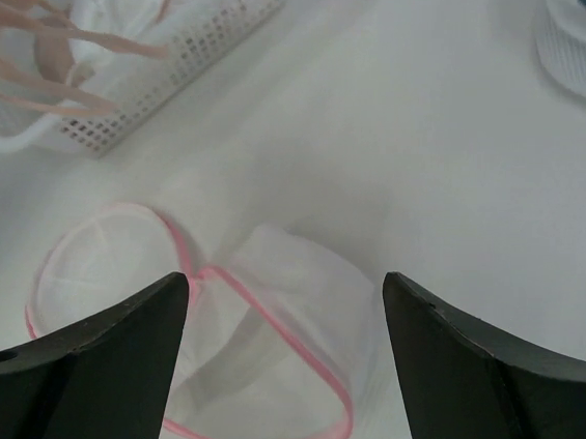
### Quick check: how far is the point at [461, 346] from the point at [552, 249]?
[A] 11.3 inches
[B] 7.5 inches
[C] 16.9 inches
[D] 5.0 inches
[A] 11.3 inches

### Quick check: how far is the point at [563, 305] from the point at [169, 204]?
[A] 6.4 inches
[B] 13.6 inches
[B] 13.6 inches

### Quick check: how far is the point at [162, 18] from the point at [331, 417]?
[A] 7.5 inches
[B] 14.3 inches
[B] 14.3 inches

